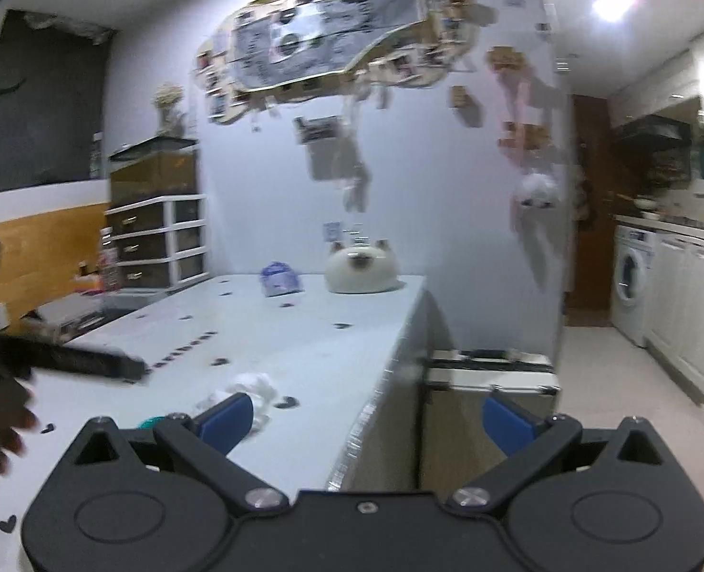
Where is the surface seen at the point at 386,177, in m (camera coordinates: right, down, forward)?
(0.094, -0.304, 0.961)

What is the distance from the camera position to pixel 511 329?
3.082 feet

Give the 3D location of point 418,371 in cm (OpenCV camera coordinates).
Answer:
(15.4, 19.9, 79.9)

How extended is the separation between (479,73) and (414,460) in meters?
1.042

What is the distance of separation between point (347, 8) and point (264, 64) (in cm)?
31.9

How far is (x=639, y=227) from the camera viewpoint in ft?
6.346

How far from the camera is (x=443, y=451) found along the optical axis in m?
0.843

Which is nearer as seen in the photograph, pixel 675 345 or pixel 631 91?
pixel 675 345

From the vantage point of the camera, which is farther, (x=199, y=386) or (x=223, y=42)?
(x=223, y=42)

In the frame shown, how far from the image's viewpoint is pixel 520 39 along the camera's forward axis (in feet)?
2.429

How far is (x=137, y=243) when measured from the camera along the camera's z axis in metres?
1.000

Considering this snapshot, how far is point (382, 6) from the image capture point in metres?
0.817

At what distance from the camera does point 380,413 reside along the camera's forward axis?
40.9cm

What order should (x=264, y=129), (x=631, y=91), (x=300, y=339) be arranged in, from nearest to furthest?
(x=300, y=339)
(x=264, y=129)
(x=631, y=91)

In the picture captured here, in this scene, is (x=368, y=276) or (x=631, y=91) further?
(x=631, y=91)

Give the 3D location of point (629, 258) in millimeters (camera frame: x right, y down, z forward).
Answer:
(2067, -244, 2061)

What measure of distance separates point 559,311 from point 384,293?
0.522 metres

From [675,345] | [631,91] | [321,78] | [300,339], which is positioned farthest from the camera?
[631,91]

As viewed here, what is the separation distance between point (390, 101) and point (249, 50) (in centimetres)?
53.2

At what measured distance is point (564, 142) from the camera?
2.576 ft

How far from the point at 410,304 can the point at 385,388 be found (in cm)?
32.7

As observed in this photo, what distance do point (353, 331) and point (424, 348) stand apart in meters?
0.341

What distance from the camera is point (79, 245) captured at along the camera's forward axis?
1.126m
